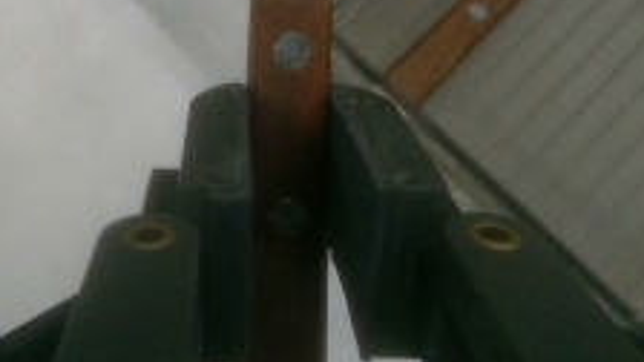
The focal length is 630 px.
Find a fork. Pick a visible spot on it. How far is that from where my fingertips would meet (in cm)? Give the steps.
Where the fingertips would meet: at (281, 129), depth ≈ 11.2 cm
Fork: at (286, 93), depth ≈ 8.6 cm
Forward = object depth - fingertip depth = 8.6 - 11.2 = -2.6 cm
Right of the fingertips ≈ -0.1 cm
Down from the fingertips ≈ -0.6 cm
Distance = √(forward² + right² + down²) = √((-2.6)² + (-0.1)² + (-0.6)²) = 2.7 cm
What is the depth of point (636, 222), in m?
0.207
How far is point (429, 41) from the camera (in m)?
0.221
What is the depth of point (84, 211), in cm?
21.0
